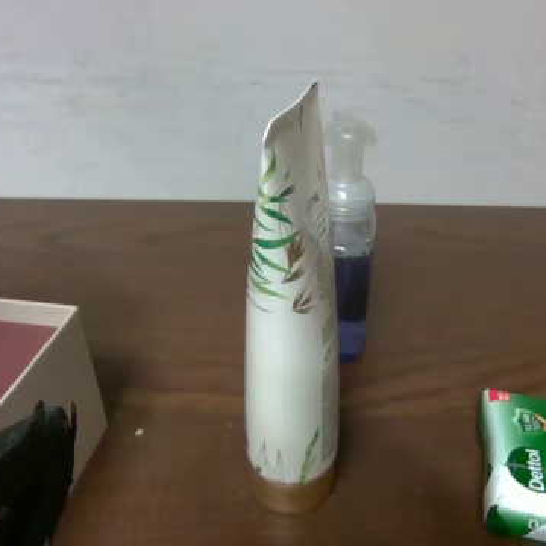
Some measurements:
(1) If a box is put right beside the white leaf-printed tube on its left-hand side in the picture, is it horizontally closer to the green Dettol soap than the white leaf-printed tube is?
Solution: no
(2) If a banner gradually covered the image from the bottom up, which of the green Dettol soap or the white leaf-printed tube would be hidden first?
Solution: the green Dettol soap
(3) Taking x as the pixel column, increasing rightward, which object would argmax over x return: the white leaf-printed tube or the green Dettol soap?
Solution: the green Dettol soap
